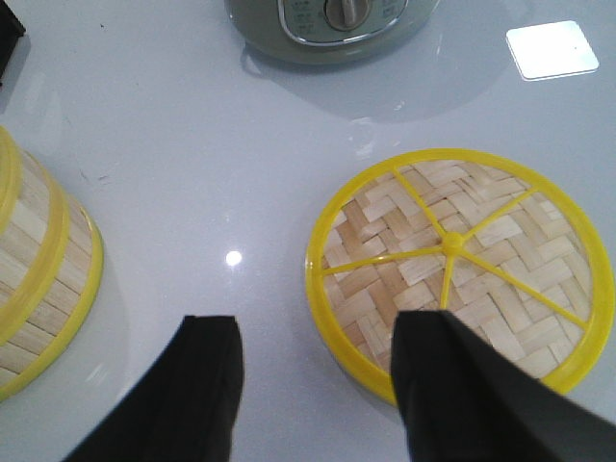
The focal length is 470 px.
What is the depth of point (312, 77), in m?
0.52
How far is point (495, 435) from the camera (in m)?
0.07
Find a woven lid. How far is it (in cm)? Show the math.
Pixel: (463, 231)
Edge pixels: (306, 280), (608, 265)
Size in pixels = √((608 − 306)² + (280 − 265)²) = 302 px
Real size ≈ 21.7 cm
Distance from the camera = focal length × real size / size in pixels = 470 × 21.7 / 302 = 33.8 cm
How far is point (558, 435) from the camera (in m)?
0.07
